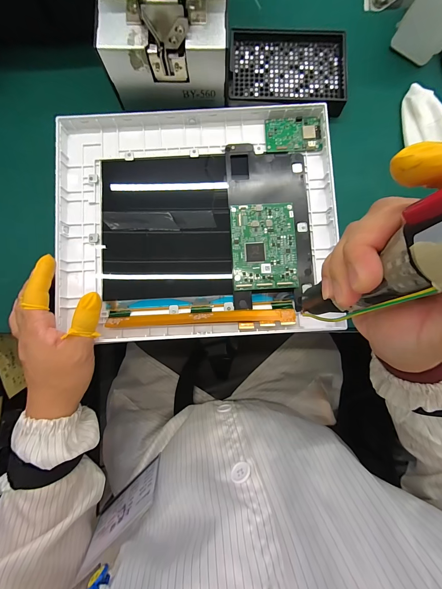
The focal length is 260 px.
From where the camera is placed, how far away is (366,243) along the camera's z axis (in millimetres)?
134

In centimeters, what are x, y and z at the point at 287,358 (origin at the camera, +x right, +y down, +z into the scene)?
(11.7, 11.3, 45.9)

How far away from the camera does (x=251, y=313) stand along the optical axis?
0.276m

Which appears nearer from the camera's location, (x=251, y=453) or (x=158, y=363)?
(x=251, y=453)

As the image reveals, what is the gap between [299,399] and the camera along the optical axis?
42.4 cm

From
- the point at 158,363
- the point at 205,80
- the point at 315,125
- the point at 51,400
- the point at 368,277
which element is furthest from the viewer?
the point at 158,363

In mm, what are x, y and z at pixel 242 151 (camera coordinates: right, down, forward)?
(25, -164, 298)

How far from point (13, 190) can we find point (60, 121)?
70.5 cm

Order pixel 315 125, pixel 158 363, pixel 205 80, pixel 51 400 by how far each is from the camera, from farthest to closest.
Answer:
pixel 158 363 > pixel 315 125 > pixel 205 80 > pixel 51 400

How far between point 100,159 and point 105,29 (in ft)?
0.372

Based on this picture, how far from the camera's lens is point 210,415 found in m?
0.328

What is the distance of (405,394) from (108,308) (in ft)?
0.941

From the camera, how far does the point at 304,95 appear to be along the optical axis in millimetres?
308

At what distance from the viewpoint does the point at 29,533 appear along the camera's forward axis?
232 mm

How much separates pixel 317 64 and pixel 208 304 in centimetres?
31.8

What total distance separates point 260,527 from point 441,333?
18.5 cm

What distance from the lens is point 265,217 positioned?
285 mm

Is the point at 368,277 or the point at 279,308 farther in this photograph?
the point at 279,308

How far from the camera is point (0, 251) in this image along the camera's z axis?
2.679 ft

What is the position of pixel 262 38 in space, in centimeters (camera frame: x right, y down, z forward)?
(5.1, -31.1, 31.5)

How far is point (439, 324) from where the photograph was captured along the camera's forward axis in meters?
0.124

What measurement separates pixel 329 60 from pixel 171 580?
1.735 feet

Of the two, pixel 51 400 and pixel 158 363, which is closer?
pixel 51 400
